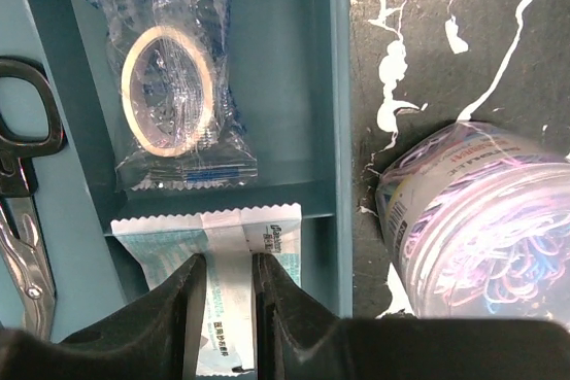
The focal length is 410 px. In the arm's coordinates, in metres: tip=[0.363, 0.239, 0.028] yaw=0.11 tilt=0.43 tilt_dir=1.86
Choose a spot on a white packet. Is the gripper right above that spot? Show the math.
White packet: pixel (219, 232)
Going straight down, the gripper lands at: (228, 261)
Gap right in the picture ≈ -0.001 m
Gap up in the picture ≈ 0.017 m
Picture right, in the arm's axes = (cos(yaw), sin(yaw)) = (cos(0.11), sin(0.11)) = (0.994, 0.110)
Picture up, in the arm's axes = (-sin(yaw), cos(yaw)) = (-0.110, 0.994)
Move = gap right × picture right + gap up × picture up = -0.001 × (0.994, 0.110) + 0.017 × (-0.110, 0.994) = (-0.003, 0.017) m
Goal = tip + move = (0.363, 0.239) + (-0.003, 0.017) = (0.360, 0.256) m
Length of the move = √((-0.003)² + 0.017²) = 0.017 m
Lined up (within 0.02 m)? 0.017 < 0.02, so yes
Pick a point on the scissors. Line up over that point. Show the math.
Scissors: pixel (11, 186)
Going straight down, the gripper lands at: (228, 261)
Gap right in the picture ≈ -0.078 m
Gap up in the picture ≈ 0.026 m
Picture right, in the arm's axes = (cos(yaw), sin(yaw)) = (cos(0.11), sin(0.11)) = (0.994, 0.110)
Picture up, in the arm's axes = (-sin(yaw), cos(yaw)) = (-0.110, 0.994)
Move = gap right × picture right + gap up × picture up = -0.078 × (0.994, 0.110) + 0.026 × (-0.110, 0.994) = (-0.080, 0.017) m
Goal = tip + move = (0.363, 0.239) + (-0.080, 0.017) = (0.283, 0.256) m
Length of the move = √((-0.080)² + 0.017²) = 0.082 m
Lined up before the move (within 0.02 m)? 0.082 ≥ 0.02, so no
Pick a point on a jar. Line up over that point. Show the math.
Jar: pixel (481, 222)
Going straight down, the gripper lands at: (228, 261)
Gap right in the picture ≈ 0.066 m
Gap up in the picture ≈ 0.038 m
Picture right, in the arm's axes = (cos(yaw), sin(yaw)) = (cos(0.11), sin(0.11)) = (0.994, 0.110)
Picture up, in the arm's axes = (-sin(yaw), cos(yaw)) = (-0.110, 0.994)
Move = gap right × picture right + gap up × picture up = 0.066 × (0.994, 0.110) + 0.038 × (-0.110, 0.994) = (0.061, 0.045) m
Goal = tip + move = (0.363, 0.239) + (0.061, 0.045) = (0.424, 0.284) m
Length of the move = √(0.061² + 0.045²) = 0.076 m
Lined up before the move (within 0.02 m)? 0.076 ≥ 0.02, so no
